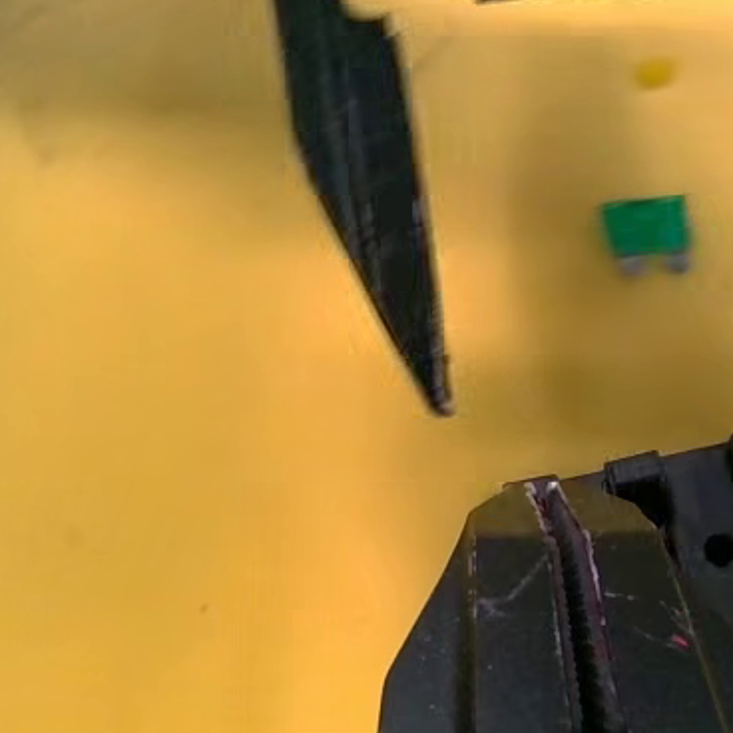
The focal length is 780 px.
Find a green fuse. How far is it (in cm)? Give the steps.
Pixel: (646, 230)
Edge pixels: (606, 236), (690, 233)
Size in the image = √((690 − 606)² + (236 − 233)²) = 84 px
Real size ≈ 1.7 cm
Distance from the camera = focal length × real size / size in the image = 780 × 1.7 / 84 = 15.8 cm
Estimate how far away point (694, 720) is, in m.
0.059
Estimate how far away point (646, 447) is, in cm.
13.8
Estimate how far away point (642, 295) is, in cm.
15.5
